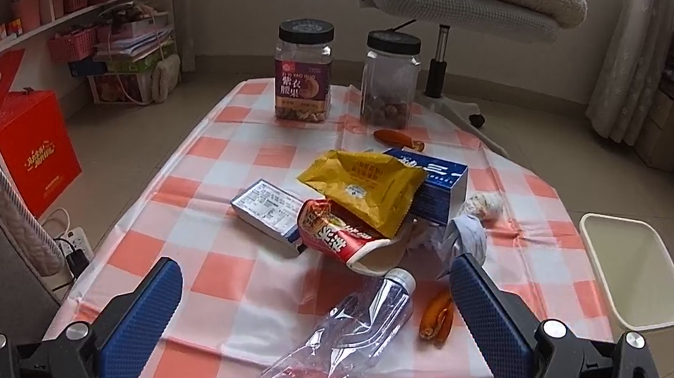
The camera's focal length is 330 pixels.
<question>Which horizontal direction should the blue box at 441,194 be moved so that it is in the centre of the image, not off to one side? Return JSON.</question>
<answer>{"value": "left"}</answer>
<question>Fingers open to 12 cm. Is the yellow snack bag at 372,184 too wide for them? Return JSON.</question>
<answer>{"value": false}</answer>
